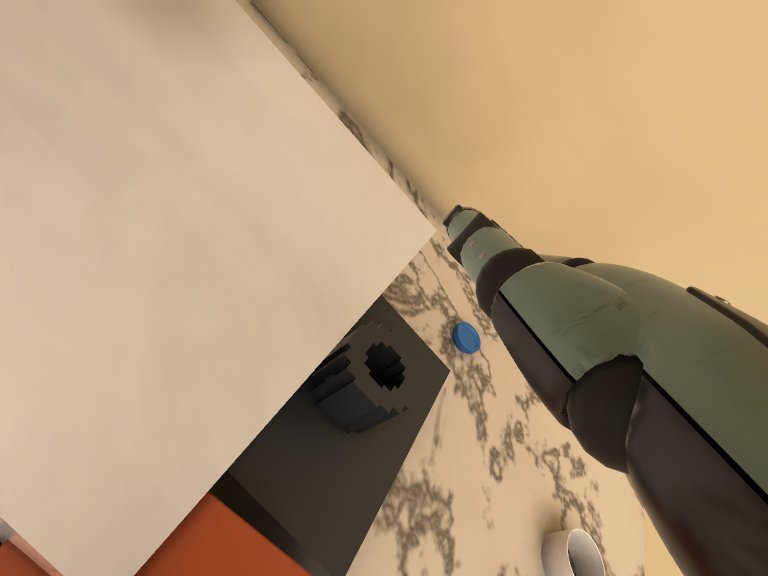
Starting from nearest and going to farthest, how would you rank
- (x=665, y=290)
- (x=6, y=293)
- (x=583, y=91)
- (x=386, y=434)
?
(x=665, y=290) < (x=6, y=293) < (x=386, y=434) < (x=583, y=91)

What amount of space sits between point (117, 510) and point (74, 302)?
11.2cm

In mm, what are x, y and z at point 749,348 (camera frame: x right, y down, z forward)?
(49, 8, 62)

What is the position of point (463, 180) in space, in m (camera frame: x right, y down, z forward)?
(0.121, -0.164, 0.710)

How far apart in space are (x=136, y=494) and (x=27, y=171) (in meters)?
0.20

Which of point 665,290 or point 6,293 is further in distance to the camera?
point 6,293

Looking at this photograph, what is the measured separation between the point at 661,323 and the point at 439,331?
53.9 cm

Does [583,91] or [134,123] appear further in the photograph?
[583,91]

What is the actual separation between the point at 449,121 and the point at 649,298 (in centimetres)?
64.4

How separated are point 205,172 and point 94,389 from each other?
7.26 inches

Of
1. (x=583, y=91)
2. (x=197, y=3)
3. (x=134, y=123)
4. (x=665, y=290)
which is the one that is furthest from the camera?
(x=583, y=91)

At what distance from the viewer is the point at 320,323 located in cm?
35.6

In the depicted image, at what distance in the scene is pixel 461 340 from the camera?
604 millimetres

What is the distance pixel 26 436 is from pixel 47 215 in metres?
0.13

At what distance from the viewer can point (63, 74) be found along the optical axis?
32.1 centimetres

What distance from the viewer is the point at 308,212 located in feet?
1.34

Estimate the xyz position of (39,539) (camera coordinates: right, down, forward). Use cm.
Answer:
(-14.8, 10.8, 20.0)

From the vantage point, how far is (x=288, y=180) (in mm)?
414

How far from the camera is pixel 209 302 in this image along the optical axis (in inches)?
12.04

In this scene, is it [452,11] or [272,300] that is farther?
[452,11]

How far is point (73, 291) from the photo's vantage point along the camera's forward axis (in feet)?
0.84

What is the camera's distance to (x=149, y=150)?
33.5 cm

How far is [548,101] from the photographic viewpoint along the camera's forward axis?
609 mm
